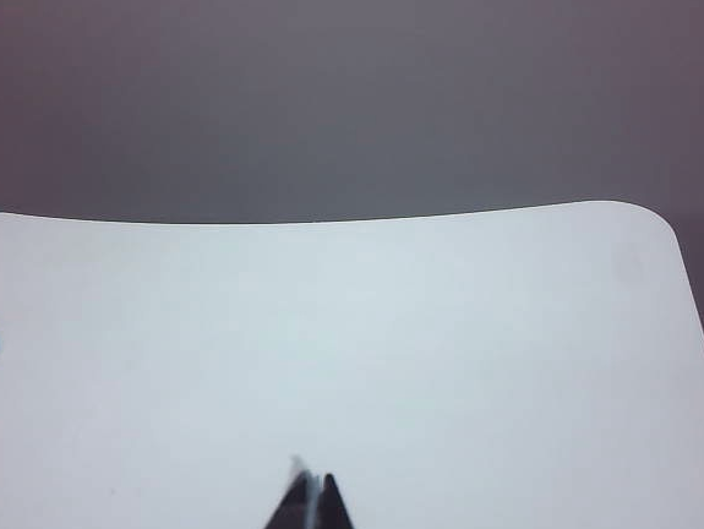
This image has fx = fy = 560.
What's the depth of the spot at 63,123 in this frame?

60.4 cm

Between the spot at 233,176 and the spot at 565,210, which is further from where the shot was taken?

the spot at 233,176

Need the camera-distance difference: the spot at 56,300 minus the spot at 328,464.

17.5 cm

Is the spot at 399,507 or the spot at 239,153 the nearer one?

the spot at 399,507

